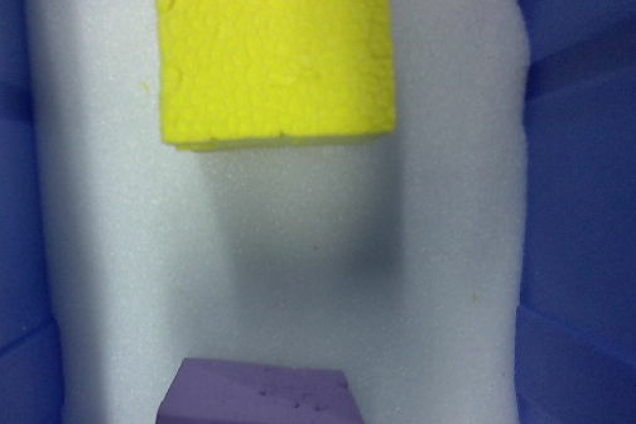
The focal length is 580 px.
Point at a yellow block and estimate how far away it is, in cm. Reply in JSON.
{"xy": [279, 57], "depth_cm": 14.1}
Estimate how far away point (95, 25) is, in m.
0.201
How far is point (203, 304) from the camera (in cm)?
21.3
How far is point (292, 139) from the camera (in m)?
0.154
